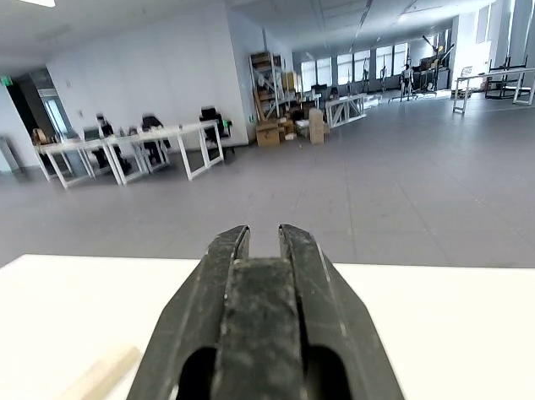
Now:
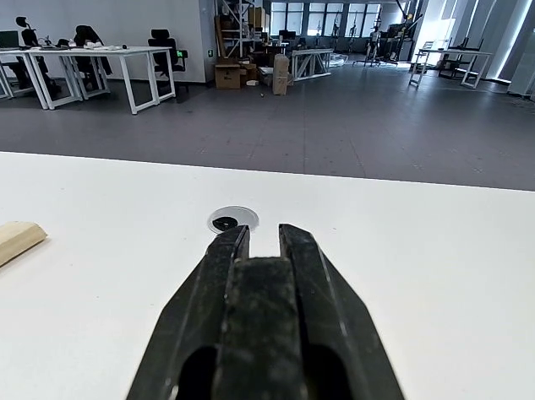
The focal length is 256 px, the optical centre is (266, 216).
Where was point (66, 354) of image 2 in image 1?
out of view
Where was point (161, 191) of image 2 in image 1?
hidden
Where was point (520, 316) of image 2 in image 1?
out of view
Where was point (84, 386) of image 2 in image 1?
out of view
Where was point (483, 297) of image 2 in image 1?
out of view
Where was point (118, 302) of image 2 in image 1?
out of view
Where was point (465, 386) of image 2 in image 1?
out of view
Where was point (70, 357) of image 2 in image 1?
out of view
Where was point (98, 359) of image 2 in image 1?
out of view
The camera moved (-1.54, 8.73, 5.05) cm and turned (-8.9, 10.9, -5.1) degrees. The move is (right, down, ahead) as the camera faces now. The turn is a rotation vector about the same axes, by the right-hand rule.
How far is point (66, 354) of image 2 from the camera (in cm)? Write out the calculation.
In image 1: out of view, so can't triangulate
Estimated depth ~ 16.4 cm
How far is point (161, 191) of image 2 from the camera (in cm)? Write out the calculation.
In image 1: hidden, so can't triangulate
Estimated depth ~ 33.5 cm
